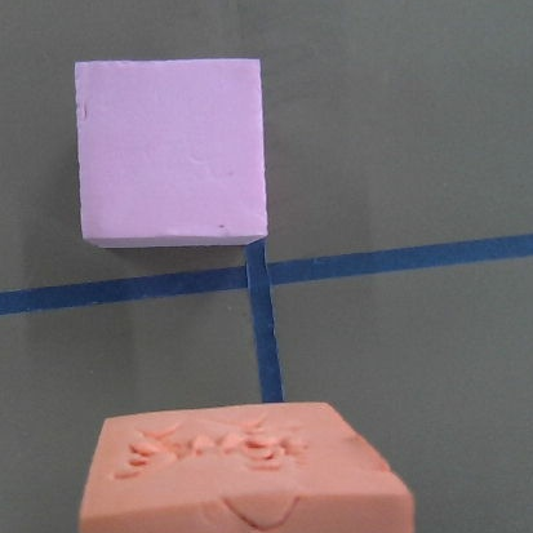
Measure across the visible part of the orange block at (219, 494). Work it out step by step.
True size ≈ 6.3 cm
Edges: (84, 494), (409, 494)
Size in pixels = 409 − 84 = 325 px
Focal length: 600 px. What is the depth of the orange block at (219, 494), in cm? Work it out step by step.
Depth = focal length × true size ÷ size in pixels = 600 × 6.3 ÷ 325 = 11.6 cm
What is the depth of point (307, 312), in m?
0.261
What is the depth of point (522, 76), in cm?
26.7
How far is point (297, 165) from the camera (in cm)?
26.1
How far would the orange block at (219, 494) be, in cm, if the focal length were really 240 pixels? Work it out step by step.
Depth = focal length × true size ÷ size in pixels = 240 × 6.3 ÷ 325 = 4.7 cm
